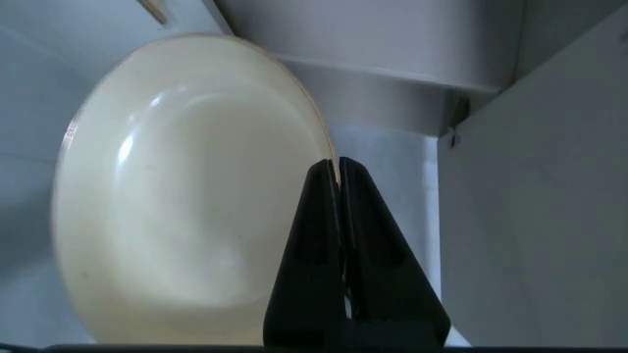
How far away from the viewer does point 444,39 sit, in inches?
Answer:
18
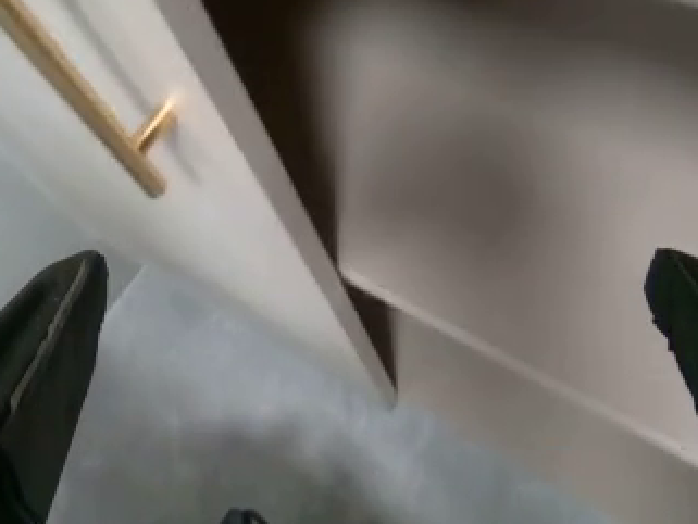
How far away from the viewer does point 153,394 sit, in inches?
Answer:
36
